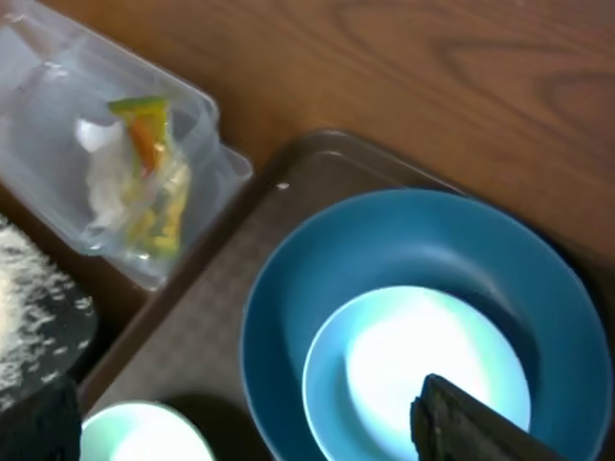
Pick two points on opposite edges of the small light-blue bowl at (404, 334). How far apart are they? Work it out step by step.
True size: about 12.0 cm
Edges: (321, 451), (492, 324)
Apparent size = sqrt((492 - 321)^2 + (451 - 324)^2) = 213 px
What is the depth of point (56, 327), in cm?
38.5
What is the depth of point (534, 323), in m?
0.273
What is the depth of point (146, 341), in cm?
35.9
